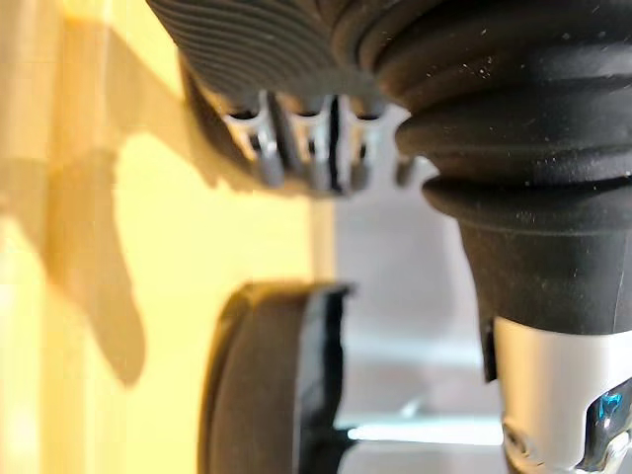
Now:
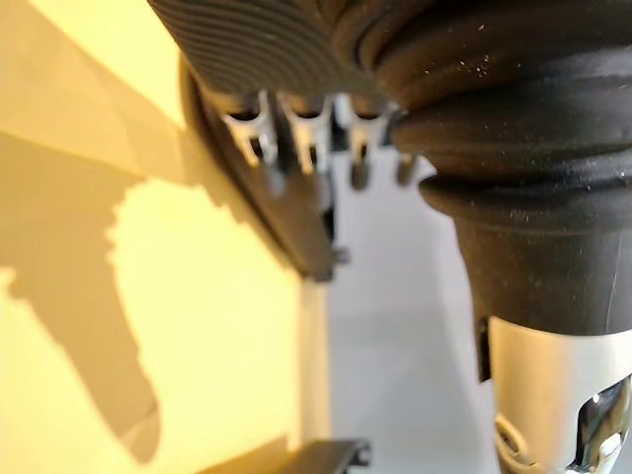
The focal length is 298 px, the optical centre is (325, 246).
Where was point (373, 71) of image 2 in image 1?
on the gripper
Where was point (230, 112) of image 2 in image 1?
on the gripper
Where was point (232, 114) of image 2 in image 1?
on the gripper
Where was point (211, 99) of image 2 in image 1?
on the gripper
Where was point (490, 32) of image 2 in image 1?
on the gripper
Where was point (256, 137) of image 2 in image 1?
on the gripper
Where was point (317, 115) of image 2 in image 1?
on the gripper
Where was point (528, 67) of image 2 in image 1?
on the gripper
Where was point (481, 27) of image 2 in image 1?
on the gripper
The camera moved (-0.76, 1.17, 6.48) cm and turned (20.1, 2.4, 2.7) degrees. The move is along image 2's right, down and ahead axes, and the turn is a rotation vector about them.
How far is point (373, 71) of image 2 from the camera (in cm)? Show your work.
Same point in image 1: it moves with the camera, so can't triangulate
Depth by eye ≈ 6.9 cm
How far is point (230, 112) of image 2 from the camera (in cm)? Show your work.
Same point in image 1: it moves with the camera, so can't triangulate
Depth by eye ≈ 10.7 cm
